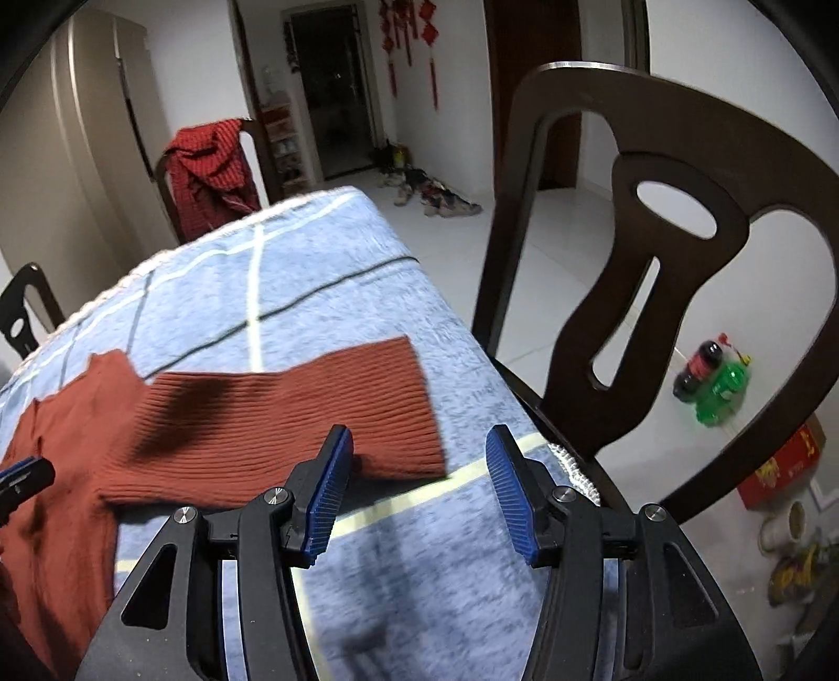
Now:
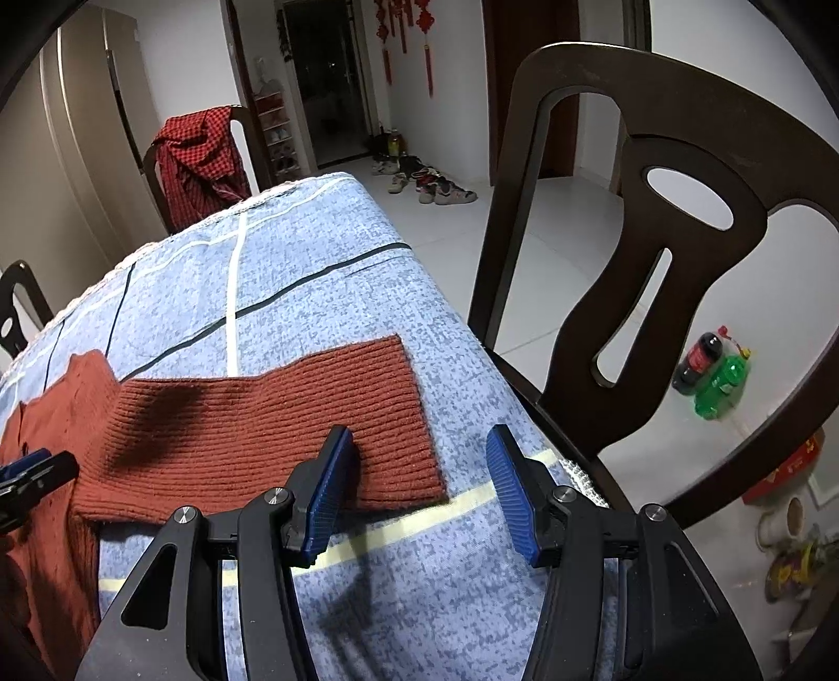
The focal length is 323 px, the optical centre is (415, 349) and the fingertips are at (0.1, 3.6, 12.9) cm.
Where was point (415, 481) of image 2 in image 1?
[420, 457]
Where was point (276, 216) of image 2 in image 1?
[291, 229]
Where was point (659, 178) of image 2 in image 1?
[647, 192]
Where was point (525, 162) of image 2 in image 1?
[524, 178]
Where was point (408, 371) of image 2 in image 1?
[415, 366]
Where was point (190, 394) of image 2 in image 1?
[217, 387]
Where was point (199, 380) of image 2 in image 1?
[226, 374]
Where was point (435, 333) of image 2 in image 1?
[439, 335]
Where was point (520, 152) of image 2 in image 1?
[519, 168]
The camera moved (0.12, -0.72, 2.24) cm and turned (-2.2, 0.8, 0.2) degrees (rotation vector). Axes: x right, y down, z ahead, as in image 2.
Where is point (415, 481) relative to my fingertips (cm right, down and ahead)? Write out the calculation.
Match in image 1: (420, 457)
Lens distortion: small
Corrected for the turn = (420, 457) rotated by (2.2, -0.8, -0.2) degrees = (416, 443)
Shift in y = 443 - 481 = -38 px
Pixels from centre = 443 - 349 = 94 px
Depth = (focal length · move down - pixels from centre · move ahead) / shift = (323 · (-0.72) - 94 · 2.24) / (-38) = (-232.56 - 210.56) / (-38) = -443.12 / (-38) = 11.7 cm
Right of the camera ≈ 0.0 cm
Down from the camera ≈ 5.1 cm
From the fingertips = (right, down, depth) - fingertips = (0.0, 5.1, 11.7) - (0.1, 3.6, 12.9) = (-0.1, 1.5, -1.2) cm
Between the fingers? maybe
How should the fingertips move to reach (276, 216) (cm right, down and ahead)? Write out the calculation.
Match in image 1: (291, 229)
Lens distortion: too large to triangulate
Depth by eye ≈ 27.7 cm
Right of the camera ≈ -13.7 cm
Down from the camera ≈ -13.1 cm
From the fingertips = (right, down, depth) - fingertips = (-13.7, -13.1, 27.7) - (0.1, 3.6, 12.9) = (-13.8, -16.7, 14.8) cm
Between the fingers? no
